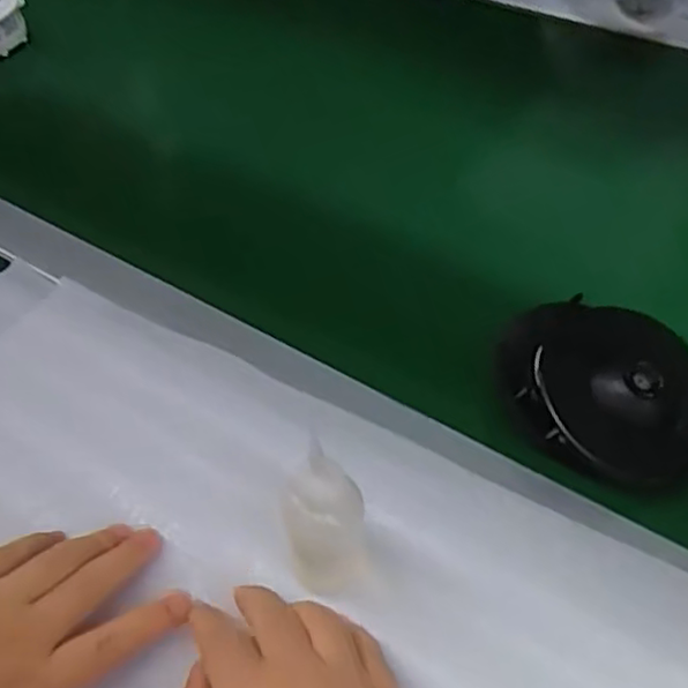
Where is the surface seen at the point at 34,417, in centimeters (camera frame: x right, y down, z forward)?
(-17.2, 4.1, 40.5)

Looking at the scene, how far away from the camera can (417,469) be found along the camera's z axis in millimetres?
386

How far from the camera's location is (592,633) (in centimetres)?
33.3

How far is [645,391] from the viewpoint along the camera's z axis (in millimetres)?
389

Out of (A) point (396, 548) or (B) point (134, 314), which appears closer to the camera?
(A) point (396, 548)

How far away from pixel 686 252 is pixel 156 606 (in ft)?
1.934

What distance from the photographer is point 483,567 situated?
35.9 centimetres

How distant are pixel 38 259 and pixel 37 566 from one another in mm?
254

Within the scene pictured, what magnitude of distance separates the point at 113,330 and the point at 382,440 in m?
0.180

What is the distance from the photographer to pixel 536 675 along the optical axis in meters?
0.327

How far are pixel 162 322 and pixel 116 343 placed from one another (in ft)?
0.103

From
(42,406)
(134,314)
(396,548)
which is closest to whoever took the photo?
(396,548)

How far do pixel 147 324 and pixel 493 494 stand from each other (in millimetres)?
228

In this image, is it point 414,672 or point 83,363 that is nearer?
point 414,672

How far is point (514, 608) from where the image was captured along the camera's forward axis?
34.5 cm

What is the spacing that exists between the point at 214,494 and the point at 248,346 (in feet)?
0.319

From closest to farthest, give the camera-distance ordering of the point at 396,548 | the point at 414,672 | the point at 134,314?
the point at 414,672 → the point at 396,548 → the point at 134,314

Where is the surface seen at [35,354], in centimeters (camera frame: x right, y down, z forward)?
(-18.3, 0.6, 43.5)

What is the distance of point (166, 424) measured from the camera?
1.330ft

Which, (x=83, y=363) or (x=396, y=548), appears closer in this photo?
(x=396, y=548)

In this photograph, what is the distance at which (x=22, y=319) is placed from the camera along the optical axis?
1.514ft

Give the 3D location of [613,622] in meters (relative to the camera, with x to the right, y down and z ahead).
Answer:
(0.119, 0.123, 0.334)

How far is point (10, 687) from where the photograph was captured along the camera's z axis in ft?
0.969
